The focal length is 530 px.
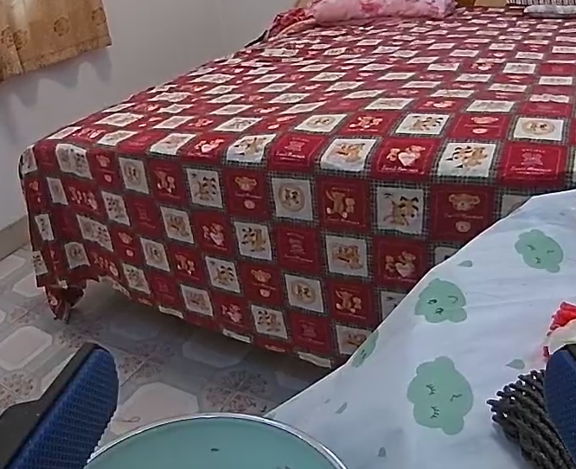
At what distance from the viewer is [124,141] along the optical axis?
44.12 inches

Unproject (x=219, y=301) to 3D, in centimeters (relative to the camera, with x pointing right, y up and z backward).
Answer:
(-15.1, -14.6, -115.6)

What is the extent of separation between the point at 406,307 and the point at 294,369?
0.851m

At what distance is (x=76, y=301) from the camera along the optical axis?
1.625m

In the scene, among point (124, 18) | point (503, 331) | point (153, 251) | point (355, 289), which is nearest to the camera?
point (503, 331)

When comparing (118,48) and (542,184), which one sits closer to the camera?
(542,184)

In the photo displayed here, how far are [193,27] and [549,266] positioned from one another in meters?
2.863

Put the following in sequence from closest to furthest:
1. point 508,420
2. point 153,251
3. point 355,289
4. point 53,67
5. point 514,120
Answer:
1. point 508,420
2. point 514,120
3. point 355,289
4. point 153,251
5. point 53,67

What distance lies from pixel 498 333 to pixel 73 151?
3.575ft

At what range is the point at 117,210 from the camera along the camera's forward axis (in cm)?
120.0

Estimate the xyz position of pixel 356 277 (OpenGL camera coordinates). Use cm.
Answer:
(11.8, -7.4, -92.0)

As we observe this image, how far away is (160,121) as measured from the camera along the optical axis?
1.208m

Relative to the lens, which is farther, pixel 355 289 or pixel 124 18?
pixel 124 18

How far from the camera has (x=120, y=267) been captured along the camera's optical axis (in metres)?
1.310

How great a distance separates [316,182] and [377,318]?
0.888 ft

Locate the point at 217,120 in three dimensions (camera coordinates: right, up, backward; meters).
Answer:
(-0.154, 0.243, -1.128)

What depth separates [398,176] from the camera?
0.781 metres

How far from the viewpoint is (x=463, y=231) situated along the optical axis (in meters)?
0.765

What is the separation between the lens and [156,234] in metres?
1.157

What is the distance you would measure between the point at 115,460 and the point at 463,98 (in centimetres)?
84.4

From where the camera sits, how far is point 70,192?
1.280 m

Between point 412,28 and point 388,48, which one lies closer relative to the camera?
point 388,48

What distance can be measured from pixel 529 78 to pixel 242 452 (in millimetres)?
1048
